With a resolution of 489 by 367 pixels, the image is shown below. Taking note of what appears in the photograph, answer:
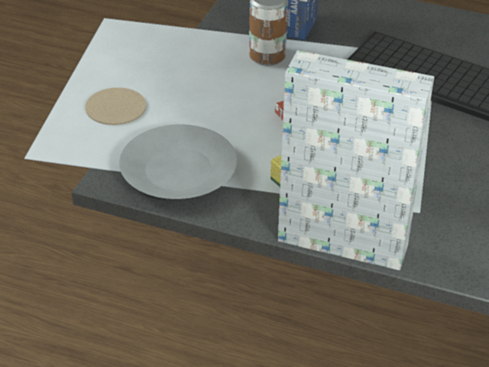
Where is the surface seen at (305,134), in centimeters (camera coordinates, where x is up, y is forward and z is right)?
(6.5, 137.1, 8.0)

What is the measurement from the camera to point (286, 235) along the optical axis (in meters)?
1.498

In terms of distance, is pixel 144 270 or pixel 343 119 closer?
pixel 343 119

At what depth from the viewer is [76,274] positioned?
105.28 inches

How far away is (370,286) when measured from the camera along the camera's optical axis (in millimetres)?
2652

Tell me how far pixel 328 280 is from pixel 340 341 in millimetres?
203

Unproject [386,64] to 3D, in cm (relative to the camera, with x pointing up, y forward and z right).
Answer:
(20.9, 183.1, 25.1)

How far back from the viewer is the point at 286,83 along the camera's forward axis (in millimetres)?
1330

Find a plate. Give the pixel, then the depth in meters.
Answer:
(178, 161), 1.641 meters

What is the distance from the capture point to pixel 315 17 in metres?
1.967

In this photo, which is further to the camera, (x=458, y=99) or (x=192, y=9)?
(x=192, y=9)

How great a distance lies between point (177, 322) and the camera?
8.374 ft

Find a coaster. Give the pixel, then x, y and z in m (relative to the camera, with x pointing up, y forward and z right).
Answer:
(115, 106), at (0.129, 1.750, -0.217)

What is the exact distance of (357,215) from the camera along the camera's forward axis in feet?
4.692

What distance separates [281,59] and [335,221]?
49.2cm

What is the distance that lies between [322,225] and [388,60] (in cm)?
49.0

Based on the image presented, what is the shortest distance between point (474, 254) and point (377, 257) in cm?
14.7

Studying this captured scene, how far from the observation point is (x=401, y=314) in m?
2.579

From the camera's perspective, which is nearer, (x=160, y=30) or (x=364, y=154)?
(x=364, y=154)
